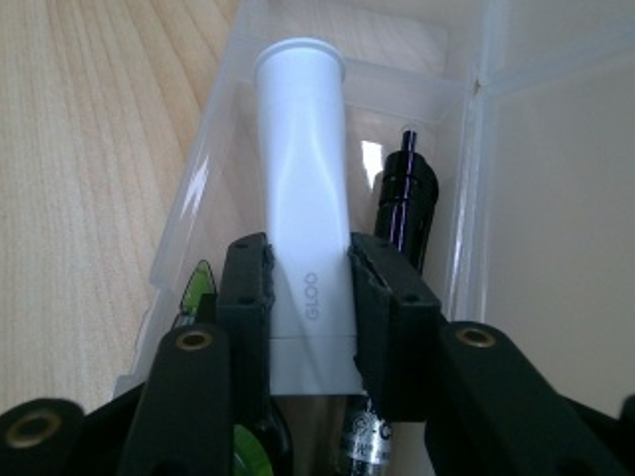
What distance separates the white glue stick from the camera?
9.0 centimeters

Looking at this photo, what's the depth of the black pen?
11.9 centimeters

How wide is the white glue stick, so I know how far to open the claw?
1.6 centimeters

The white glue stick: how long?
7.5 centimeters

